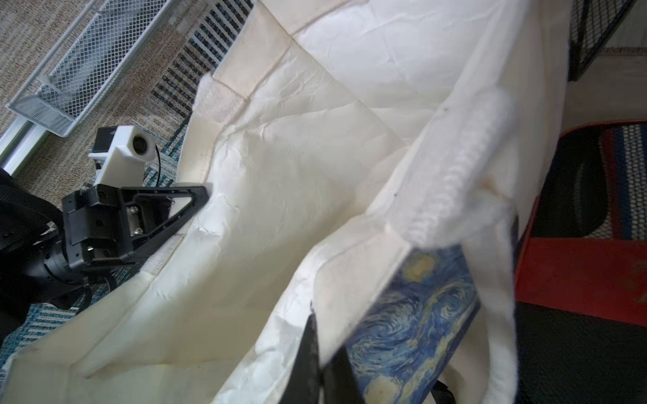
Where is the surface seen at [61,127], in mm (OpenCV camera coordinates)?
(-337, -89, 296)

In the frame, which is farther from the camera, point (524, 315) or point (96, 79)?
point (96, 79)

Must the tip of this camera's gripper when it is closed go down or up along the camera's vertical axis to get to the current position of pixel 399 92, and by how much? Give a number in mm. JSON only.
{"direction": "up", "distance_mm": 131}

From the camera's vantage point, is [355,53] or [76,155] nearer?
[355,53]

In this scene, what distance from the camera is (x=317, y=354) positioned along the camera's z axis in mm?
71

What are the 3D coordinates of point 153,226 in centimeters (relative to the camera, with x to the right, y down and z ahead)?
(-16.9, 2.5, 23.1)

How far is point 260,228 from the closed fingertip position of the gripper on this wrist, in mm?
169

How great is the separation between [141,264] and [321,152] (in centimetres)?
22.6

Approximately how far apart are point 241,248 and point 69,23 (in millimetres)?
391

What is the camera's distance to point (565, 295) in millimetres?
184

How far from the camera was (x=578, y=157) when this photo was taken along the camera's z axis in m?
0.22

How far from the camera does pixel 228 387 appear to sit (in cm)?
10.5

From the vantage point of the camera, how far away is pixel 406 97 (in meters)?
0.18

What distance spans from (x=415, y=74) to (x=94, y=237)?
11.48 inches

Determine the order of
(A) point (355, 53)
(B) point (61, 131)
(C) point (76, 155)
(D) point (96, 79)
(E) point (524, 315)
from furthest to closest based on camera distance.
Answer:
(C) point (76, 155) > (D) point (96, 79) > (B) point (61, 131) > (E) point (524, 315) > (A) point (355, 53)

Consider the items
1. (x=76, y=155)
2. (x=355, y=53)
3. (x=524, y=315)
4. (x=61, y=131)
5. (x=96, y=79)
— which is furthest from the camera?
(x=76, y=155)

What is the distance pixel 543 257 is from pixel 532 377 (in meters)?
0.09

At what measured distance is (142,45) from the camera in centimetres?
32.2

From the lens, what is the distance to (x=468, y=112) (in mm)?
63

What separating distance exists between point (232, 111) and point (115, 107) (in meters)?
0.31

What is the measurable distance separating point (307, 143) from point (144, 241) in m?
0.18

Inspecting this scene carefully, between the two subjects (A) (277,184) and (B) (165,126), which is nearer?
(A) (277,184)

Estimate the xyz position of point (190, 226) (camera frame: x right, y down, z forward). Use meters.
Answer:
(-0.132, 0.025, 0.233)

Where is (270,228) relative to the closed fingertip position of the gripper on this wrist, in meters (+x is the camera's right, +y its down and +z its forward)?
(-0.056, -0.021, 0.162)

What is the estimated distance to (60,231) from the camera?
0.679ft

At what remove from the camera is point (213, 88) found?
19.8cm

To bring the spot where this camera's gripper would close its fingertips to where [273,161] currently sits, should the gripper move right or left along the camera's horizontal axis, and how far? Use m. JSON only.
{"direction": "left", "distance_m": 0.051}
